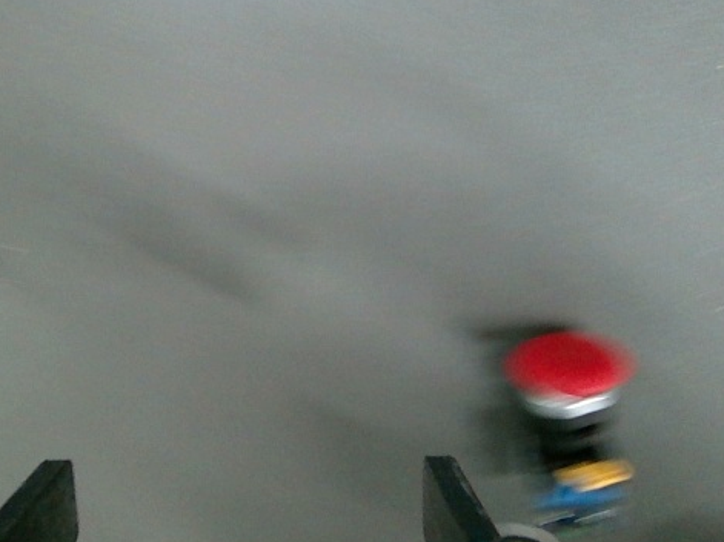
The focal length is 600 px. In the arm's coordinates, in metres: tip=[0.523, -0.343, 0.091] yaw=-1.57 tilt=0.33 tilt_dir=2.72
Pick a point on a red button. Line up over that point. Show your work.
Red button: at (569, 398)
Spot straight below the gripper: (296, 327)
Gap right in the image ≈ 0.104 m
Gap up in the image ≈ -0.006 m
Image right, in the arm's axes = (cos(yaw), sin(yaw)) = (cos(-1.57), sin(-1.57)) = (0.001, -1.000)
Image up, in the arm's axes = (-sin(yaw), cos(yaw)) = (1.000, 0.001)
Move = gap right × image right + gap up × image up = 0.104 × (0.001, -1.000) + (-0.006) × (1.000, 0.001) = (-0.006, -0.104) m
New position = tip + move = (0.523, -0.343) + (-0.006, -0.104) = (0.517, -0.447) m
Length of the move = √((-0.006)² + (-0.104)²) = 0.104 m
Lined up before the move (within 0.02 m)? 0.104 ≥ 0.02, so no
